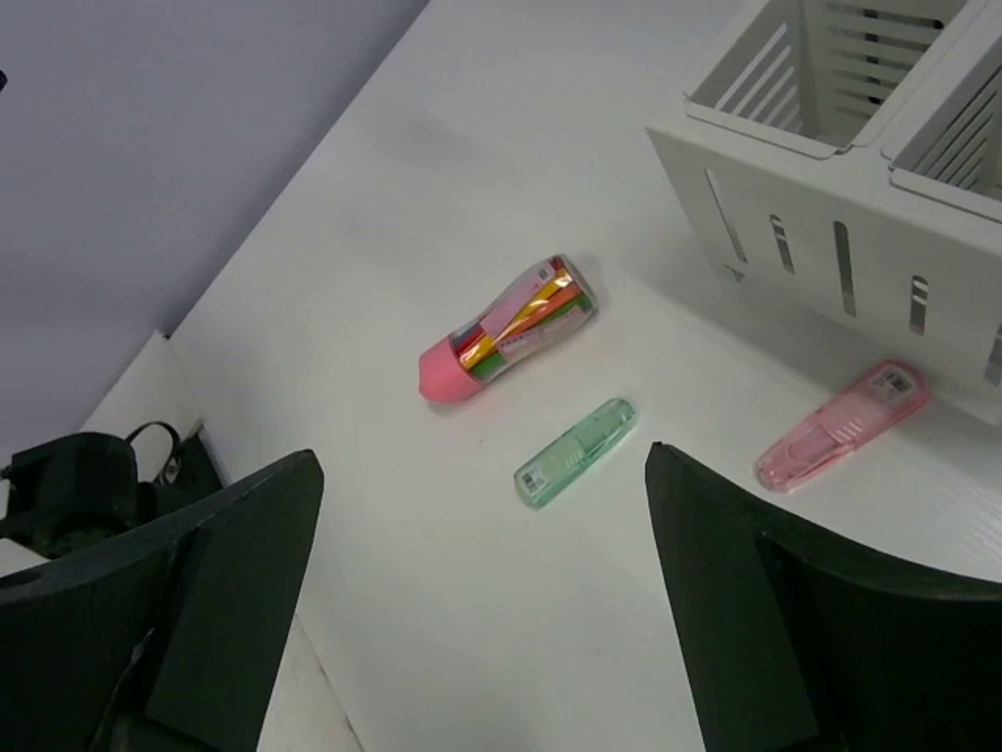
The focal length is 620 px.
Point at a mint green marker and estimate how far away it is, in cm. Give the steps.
Location: (551, 470)
Endpoints: (520, 497), (629, 403)
Apparent span = √((629 - 520)² + (497 - 403)²) = 144 px
Physical span ≈ 8.7 cm
Depth = focal length · physical span / apparent span = 620 · 8.7 / 144 = 37.5 cm
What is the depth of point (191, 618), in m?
0.087
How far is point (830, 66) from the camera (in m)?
0.288
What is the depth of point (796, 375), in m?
0.325
